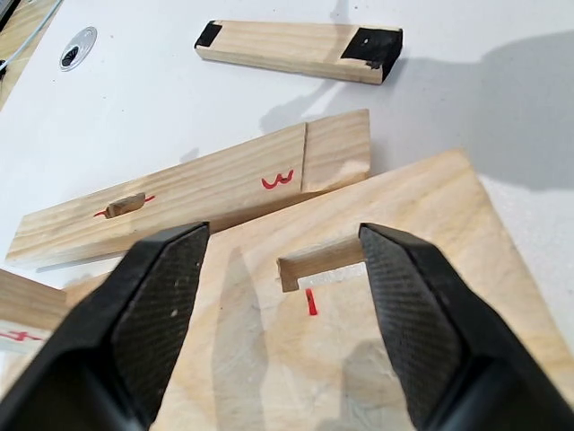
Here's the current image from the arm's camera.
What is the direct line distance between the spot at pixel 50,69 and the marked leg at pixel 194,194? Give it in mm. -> Approximately 305 mm.
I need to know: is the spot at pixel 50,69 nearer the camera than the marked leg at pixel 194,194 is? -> no
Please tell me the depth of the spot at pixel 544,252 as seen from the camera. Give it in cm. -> The camera is 9.6 cm from the spot at pixel 544,252.
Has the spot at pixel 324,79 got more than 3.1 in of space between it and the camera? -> yes
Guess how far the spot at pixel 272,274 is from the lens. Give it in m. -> I'd estimate 0.118 m.
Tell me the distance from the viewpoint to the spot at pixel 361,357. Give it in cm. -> 9.6 cm.
